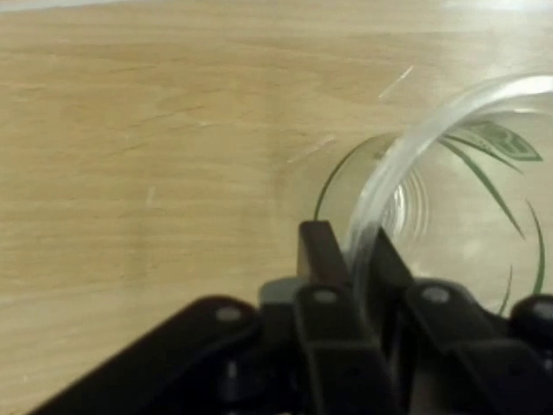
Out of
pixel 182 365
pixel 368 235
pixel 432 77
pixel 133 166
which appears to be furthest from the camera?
pixel 432 77

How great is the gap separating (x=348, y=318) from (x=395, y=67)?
0.533 ft

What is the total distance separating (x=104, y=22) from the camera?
0.741 ft

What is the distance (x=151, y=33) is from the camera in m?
0.231

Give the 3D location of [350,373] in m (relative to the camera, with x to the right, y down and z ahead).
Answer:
(0.011, 0.025, 0.095)

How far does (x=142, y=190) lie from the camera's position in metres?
0.237

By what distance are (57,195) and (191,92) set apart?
0.200 feet

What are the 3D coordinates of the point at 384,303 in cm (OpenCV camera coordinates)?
(2.3, 2.1, 14.2)

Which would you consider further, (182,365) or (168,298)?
(168,298)

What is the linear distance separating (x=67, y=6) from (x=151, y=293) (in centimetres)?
10.6

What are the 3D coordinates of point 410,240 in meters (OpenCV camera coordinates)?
(0.055, 0.014, 0.273)

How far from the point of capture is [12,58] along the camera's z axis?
219 mm

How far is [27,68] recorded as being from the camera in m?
0.221

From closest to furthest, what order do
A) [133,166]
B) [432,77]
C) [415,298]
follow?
[415,298]
[133,166]
[432,77]

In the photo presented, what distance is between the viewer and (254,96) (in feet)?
0.803

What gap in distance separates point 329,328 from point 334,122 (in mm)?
152

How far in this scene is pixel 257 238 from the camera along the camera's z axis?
25.3cm

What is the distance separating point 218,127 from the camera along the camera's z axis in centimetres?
24.2

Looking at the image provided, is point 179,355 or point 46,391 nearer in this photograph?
point 179,355

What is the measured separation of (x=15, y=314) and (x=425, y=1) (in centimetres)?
19.5

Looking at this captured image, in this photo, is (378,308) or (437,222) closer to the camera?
(378,308)

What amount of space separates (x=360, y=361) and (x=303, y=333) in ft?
0.046

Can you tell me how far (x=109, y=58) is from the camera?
0.228 meters
